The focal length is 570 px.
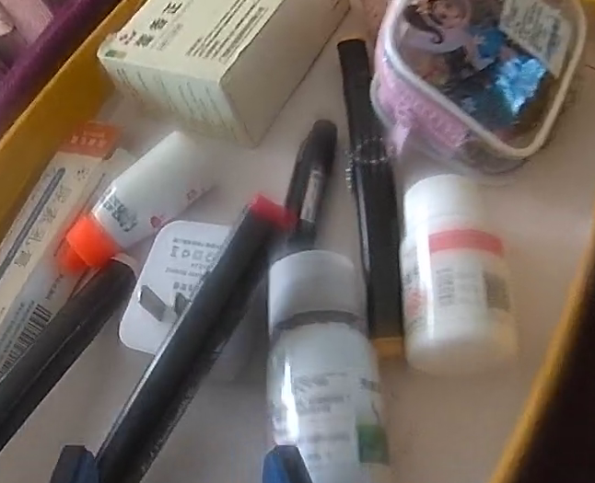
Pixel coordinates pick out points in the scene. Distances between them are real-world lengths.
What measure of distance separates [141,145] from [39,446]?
14.2cm

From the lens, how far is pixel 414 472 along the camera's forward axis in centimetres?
16.3

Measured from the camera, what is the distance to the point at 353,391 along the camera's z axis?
6.01 inches

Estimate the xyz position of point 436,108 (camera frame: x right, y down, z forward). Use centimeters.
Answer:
(4.6, -4.3, 17.8)

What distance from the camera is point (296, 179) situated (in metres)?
0.218

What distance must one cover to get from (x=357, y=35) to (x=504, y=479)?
7.95 inches

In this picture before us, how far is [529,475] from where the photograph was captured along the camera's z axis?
15.8cm

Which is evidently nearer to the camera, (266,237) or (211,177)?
(266,237)

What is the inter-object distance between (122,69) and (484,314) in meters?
0.178

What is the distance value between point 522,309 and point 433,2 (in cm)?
10.8

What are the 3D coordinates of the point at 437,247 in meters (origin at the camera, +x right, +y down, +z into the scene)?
(0.042, 0.001, 0.166)

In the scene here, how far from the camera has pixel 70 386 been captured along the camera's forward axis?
0.203 m

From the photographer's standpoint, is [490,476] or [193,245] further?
[193,245]

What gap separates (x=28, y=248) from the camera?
0.722ft

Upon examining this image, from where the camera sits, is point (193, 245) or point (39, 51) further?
point (39, 51)

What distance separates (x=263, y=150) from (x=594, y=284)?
14.2 cm

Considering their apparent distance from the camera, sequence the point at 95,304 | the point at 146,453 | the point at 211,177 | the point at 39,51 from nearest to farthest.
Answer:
1. the point at 146,453
2. the point at 95,304
3. the point at 211,177
4. the point at 39,51

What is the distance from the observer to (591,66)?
0.212 metres

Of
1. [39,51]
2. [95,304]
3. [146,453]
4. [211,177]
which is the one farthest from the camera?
[39,51]

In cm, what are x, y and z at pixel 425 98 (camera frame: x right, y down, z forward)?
(4.2, -4.6, 17.8)

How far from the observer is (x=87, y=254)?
212 millimetres

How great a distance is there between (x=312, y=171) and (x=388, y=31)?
62 millimetres

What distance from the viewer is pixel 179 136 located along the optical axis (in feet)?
0.718
